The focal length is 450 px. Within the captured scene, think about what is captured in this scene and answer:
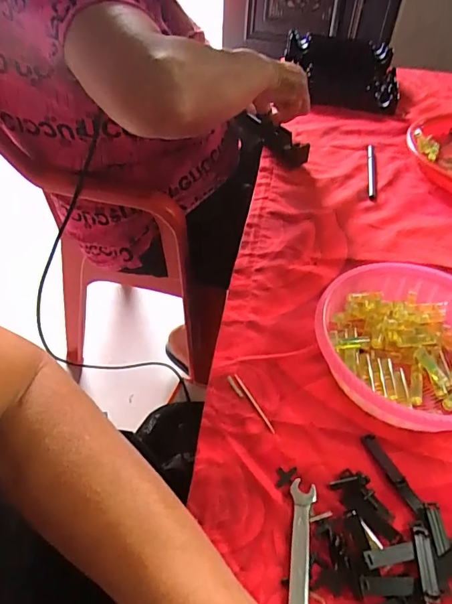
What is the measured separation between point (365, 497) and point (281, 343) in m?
0.151

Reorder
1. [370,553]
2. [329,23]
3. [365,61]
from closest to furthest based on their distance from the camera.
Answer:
[370,553] < [365,61] < [329,23]

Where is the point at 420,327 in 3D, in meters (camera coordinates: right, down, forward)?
(0.183, 0.024, 0.421)

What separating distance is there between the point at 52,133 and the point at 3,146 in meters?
0.064

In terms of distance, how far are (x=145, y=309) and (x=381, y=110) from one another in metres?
0.660

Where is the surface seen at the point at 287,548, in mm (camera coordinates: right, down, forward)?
(42, 170, 308)

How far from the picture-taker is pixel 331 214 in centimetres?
55.8

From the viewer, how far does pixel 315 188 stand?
0.603 m

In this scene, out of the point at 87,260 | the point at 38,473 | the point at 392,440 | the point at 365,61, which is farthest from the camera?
the point at 365,61

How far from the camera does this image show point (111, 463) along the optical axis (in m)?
0.262

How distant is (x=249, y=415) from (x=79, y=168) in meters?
0.431

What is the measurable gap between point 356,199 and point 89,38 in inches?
14.35

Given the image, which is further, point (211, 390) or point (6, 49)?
point (6, 49)

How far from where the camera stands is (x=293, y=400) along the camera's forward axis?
1.267ft

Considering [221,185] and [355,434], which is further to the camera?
[221,185]

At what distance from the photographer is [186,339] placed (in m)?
0.900

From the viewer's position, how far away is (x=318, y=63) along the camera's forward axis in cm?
87.0

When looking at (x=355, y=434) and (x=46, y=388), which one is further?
(x=355, y=434)

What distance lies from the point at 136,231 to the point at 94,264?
0.418 feet

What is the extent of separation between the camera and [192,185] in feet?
2.118

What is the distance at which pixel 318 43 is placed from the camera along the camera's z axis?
2.830ft

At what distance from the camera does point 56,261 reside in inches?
29.98

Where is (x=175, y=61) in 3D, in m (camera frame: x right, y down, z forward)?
(-0.043, -0.204, 0.379)
